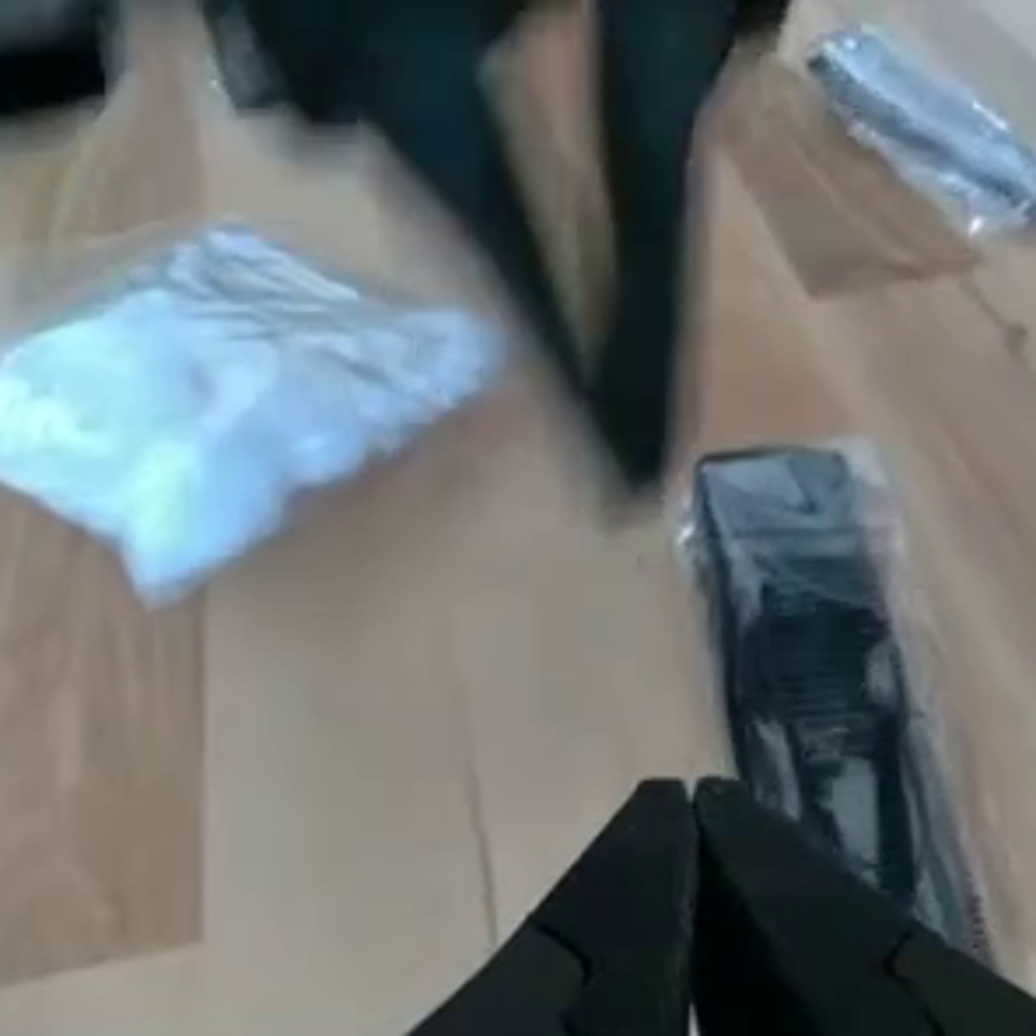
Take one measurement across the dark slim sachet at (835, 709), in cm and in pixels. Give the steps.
True span ~ 3.0 cm
Endpoints: (730, 733), (911, 692)
Span in pixels = sqrt((911 - 730)**2 + (733 - 692)**2) = 186 px
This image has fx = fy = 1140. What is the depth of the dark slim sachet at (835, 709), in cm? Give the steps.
Distance from the camera = focal length * true span / span in pixels = 1140 * 3.0 / 186 = 18.4 cm
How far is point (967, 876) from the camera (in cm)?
15.9
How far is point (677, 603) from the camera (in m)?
0.196
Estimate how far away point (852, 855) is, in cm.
16.2
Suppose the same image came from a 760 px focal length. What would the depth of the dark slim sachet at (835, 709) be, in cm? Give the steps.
Distance from the camera = focal length * true span / span in pixels = 760 * 3.0 / 186 = 12.3 cm
